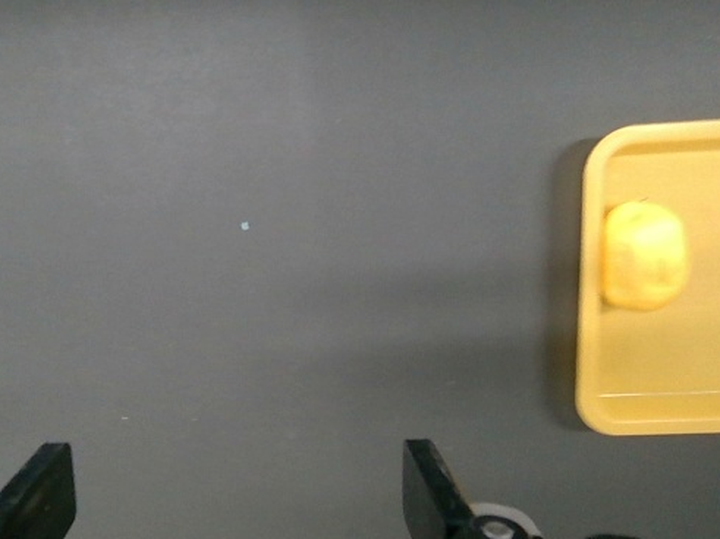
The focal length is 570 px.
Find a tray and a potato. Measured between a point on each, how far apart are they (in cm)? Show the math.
Tray: at (637, 399), depth: about 50.4 cm
Potato: at (643, 254), depth: about 44.3 cm
Difference across the image: about 13.3 cm
Depth difference = 50.4 - 44.3 = 6.1 cm
Distance = sqrt(difference across the image^2 + depth difference^2) = sqrt(13.3^2 + 6.1^2) = 14.6 cm
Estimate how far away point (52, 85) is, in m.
0.493
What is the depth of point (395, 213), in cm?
49.5
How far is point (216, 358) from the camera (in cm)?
52.8
